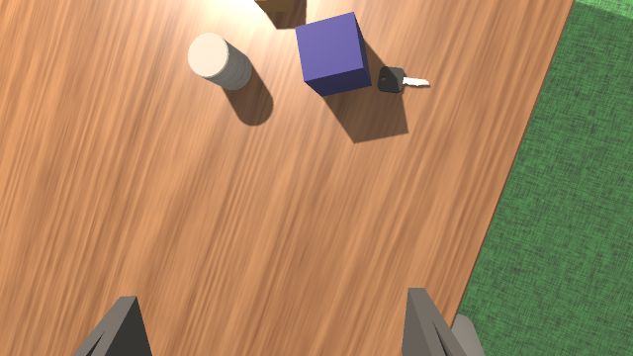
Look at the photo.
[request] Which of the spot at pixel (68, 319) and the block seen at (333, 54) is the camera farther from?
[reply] The spot at pixel (68, 319) is further away.
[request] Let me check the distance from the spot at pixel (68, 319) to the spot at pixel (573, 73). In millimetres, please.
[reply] I'd say 1251 millimetres.
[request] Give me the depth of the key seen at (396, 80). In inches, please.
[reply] It's about 14.1 inches away.
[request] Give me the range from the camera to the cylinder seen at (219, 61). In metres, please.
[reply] Roughly 0.344 metres from the viewpoint.
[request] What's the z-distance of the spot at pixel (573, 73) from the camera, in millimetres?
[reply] Maybe 1130 millimetres.
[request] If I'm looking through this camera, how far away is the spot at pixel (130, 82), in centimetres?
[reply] I'd estimate 42.2 centimetres.
